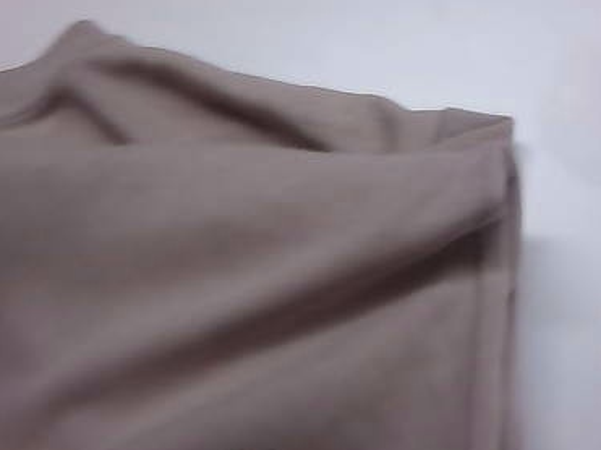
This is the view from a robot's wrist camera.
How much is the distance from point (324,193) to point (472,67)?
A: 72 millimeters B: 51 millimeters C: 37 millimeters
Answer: A
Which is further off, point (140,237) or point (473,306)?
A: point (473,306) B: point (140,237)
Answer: B
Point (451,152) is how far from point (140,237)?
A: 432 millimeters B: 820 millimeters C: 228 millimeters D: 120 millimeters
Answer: D
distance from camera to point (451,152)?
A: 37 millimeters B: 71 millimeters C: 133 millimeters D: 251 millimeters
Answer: D
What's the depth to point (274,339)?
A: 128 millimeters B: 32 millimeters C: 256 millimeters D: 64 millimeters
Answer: C
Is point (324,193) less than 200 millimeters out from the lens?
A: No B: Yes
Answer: A
